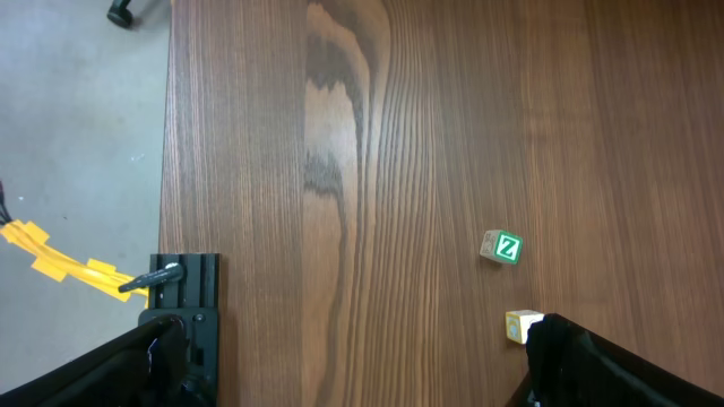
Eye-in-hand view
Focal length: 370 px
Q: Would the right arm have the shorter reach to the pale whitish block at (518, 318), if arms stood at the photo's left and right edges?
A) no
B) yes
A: B)
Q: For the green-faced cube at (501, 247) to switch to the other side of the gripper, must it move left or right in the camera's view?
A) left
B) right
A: A)
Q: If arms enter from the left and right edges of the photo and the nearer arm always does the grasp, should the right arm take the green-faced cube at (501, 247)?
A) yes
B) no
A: A)
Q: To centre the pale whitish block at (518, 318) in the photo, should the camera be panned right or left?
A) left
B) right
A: B)
